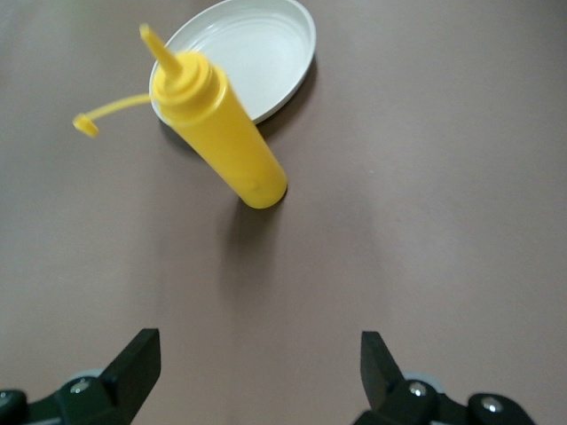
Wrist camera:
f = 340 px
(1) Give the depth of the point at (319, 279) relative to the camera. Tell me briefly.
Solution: Somewhere near 267 millimeters.
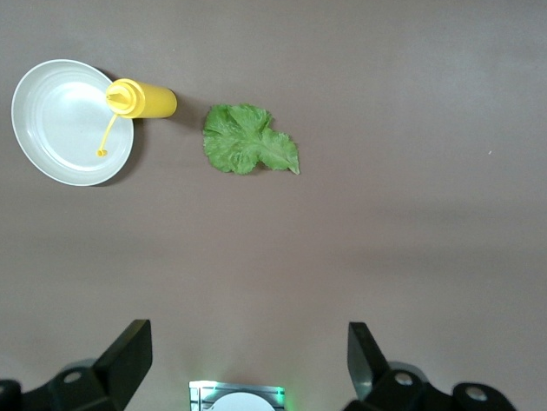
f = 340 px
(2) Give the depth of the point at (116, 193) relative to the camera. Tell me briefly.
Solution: Somewhere near 592 millimeters.
